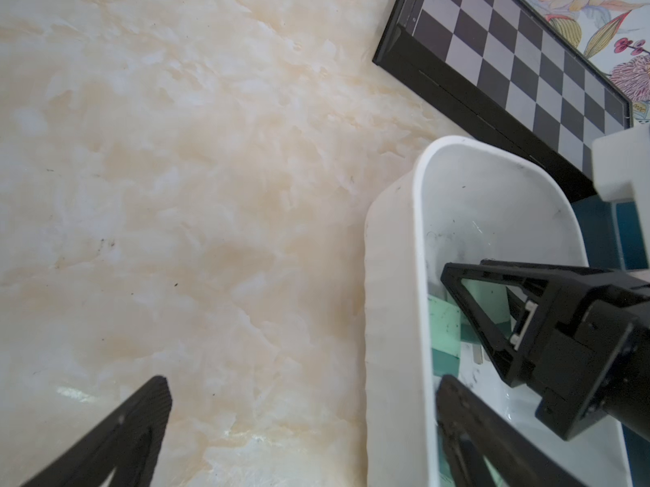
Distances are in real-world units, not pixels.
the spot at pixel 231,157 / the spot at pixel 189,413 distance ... 14.9 centimeters
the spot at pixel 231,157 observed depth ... 18.4 centimeters
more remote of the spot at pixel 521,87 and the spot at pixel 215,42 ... the spot at pixel 521,87
